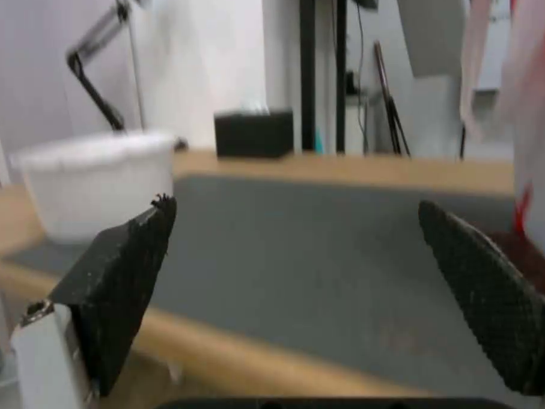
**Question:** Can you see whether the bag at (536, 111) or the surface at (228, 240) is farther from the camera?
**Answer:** surface at (228, 240)

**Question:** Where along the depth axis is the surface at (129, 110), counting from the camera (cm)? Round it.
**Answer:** 111

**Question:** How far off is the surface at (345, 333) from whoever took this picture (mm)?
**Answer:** 252

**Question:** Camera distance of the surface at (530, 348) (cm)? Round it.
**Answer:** 7

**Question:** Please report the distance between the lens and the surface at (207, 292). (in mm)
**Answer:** 318

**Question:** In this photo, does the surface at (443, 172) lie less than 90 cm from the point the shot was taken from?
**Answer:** Yes

